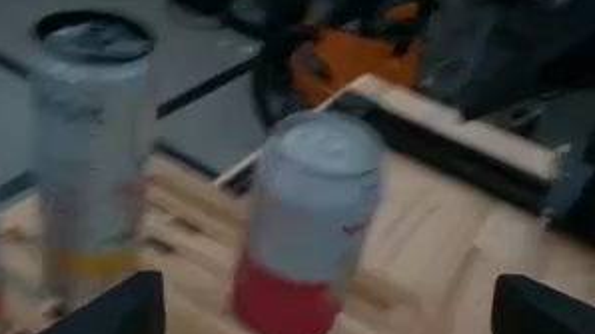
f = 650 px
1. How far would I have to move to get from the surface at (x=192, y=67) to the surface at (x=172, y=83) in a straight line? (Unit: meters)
0.18
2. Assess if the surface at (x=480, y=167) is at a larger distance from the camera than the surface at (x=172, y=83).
No
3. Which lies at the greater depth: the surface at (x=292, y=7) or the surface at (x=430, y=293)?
surface at (x=292, y=7)
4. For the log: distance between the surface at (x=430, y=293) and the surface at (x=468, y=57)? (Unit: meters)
2.80
